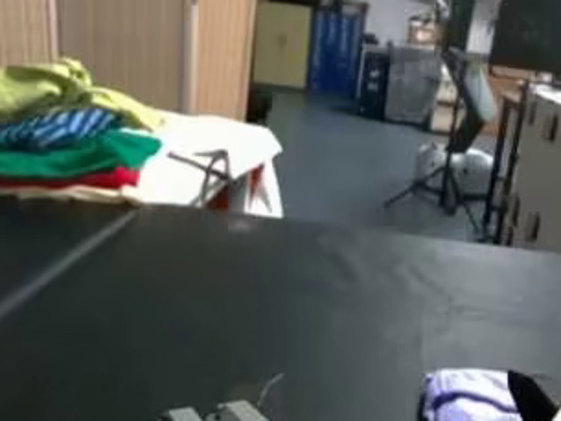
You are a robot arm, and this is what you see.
**Is it the case that point column 550, row 181 lies farther from the camera than point column 298, row 120?**
no

**Is point column 171, row 13 more distant from the camera than 1 m?**
yes

**What's the front-to-back distance from point column 2, row 13 to point column 304, row 214, relative to the camera?**
0.5 m

